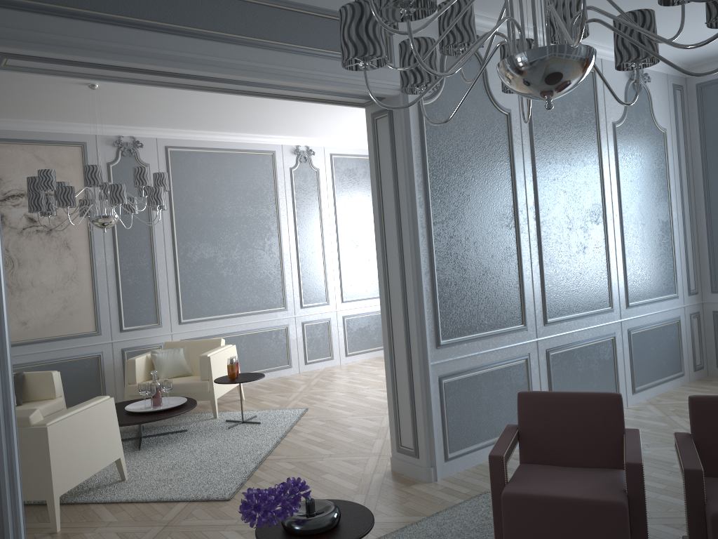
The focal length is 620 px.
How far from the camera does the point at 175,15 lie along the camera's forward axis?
8.92 ft

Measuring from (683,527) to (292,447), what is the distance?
2507 millimetres

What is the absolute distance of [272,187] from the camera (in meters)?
7.12

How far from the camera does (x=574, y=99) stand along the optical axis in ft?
14.8

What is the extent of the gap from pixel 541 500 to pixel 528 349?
1823 mm

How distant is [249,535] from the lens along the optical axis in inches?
118

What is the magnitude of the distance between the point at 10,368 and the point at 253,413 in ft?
10.7

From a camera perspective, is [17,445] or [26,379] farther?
[26,379]

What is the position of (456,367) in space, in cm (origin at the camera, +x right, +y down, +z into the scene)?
(57, 64, 366)

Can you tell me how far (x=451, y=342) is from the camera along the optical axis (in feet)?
11.9

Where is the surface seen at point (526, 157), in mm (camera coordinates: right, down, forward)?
(1113, -672, 4137)

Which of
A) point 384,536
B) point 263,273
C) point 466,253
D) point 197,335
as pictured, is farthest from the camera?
point 263,273

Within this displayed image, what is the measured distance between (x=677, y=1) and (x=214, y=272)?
18.3ft

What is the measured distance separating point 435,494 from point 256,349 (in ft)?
12.8

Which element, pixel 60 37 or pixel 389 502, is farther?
pixel 389 502

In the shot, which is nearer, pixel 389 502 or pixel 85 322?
pixel 389 502

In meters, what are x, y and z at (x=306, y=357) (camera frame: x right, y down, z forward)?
(-0.61, 1.16, 7.29)

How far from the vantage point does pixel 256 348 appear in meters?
6.92

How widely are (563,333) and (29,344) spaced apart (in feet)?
14.9

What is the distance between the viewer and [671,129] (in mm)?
5347

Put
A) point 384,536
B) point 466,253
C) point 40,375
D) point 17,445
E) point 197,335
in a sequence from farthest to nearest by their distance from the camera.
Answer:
point 197,335
point 40,375
point 466,253
point 384,536
point 17,445

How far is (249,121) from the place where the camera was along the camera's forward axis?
248 inches

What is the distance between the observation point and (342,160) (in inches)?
305
